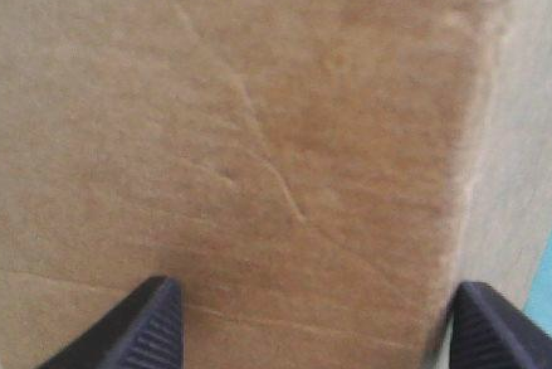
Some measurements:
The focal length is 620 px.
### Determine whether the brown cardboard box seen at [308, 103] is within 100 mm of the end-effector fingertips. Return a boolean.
true

